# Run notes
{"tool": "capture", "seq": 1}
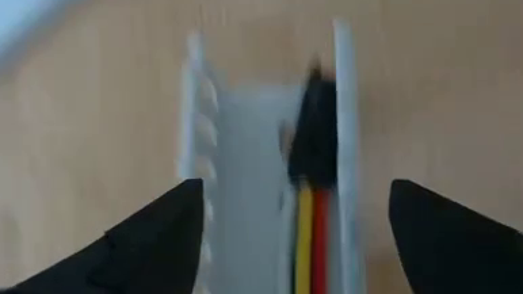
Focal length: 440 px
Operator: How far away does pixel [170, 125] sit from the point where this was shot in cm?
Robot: about 18.6 cm
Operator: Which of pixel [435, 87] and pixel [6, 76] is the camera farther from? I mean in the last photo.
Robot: pixel [6, 76]
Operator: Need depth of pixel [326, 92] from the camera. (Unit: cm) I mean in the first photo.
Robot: about 16.1 cm
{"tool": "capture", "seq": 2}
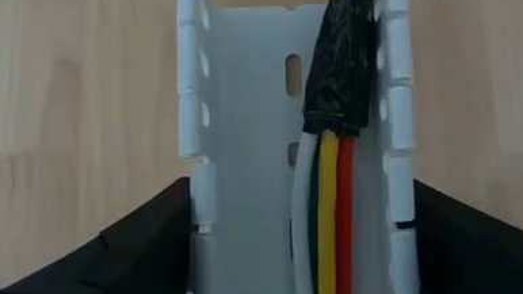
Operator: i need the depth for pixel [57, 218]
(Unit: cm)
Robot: about 13.3 cm
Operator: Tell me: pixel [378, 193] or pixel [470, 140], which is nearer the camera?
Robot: pixel [378, 193]
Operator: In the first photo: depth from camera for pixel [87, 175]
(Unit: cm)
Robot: about 18.8 cm
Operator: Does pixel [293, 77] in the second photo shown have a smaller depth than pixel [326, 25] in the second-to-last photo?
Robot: yep
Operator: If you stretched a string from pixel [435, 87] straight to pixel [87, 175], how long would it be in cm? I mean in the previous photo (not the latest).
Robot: about 14.7 cm
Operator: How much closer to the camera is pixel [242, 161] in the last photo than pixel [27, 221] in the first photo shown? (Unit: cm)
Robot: 6.9 cm
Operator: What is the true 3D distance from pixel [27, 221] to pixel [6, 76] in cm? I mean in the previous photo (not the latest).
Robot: about 7.1 cm
